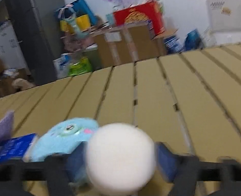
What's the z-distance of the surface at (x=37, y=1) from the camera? 1.8 meters
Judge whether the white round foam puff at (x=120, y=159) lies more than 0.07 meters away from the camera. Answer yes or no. yes
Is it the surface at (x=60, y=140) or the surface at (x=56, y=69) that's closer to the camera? the surface at (x=60, y=140)
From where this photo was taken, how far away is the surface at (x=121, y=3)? 1.8 meters
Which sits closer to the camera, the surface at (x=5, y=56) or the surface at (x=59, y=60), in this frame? the surface at (x=59, y=60)
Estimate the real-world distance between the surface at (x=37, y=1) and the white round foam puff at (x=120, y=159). 2.2 meters
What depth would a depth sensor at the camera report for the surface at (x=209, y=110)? 0.2 meters
